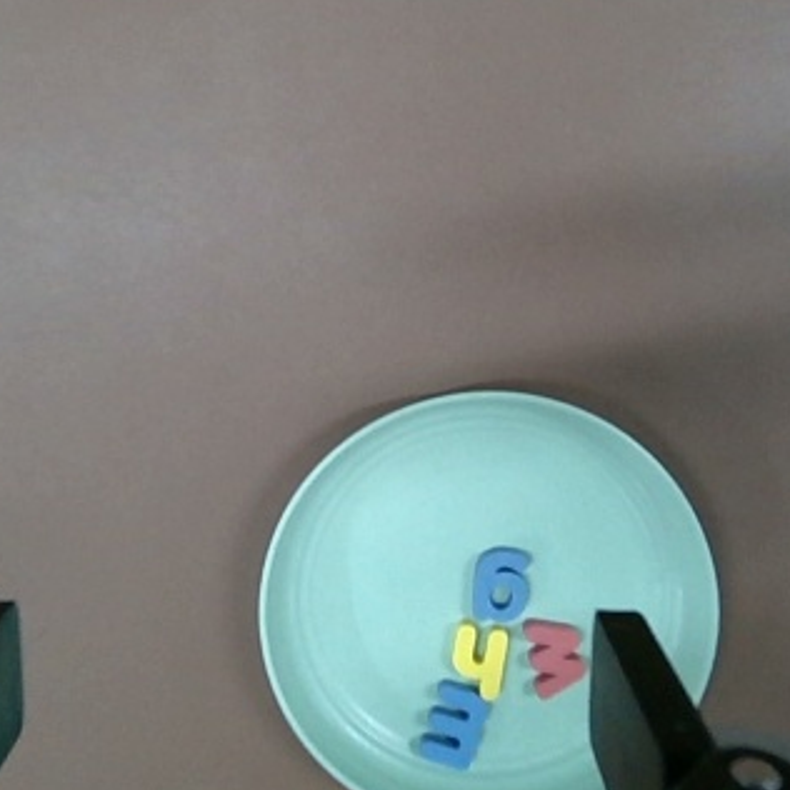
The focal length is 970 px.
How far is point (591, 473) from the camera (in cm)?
43.4
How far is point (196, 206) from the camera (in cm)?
43.5
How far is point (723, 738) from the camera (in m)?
0.448
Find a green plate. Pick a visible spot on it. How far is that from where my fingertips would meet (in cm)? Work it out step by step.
Where the fingertips would meet: pixel (309, 659), depth ≈ 16.4 cm
Green plate: pixel (458, 476), depth ≈ 43.8 cm
Forward = object depth − fingertip depth = 43.8 − 16.4 = 27.4 cm
Right of the fingertips ≈ 5.0 cm
Down from the fingertips ≈ 2.0 cm
Total distance = √(forward² + right² + down²) = √(27.4² + 5.0² + 2.0²) = 27.9 cm
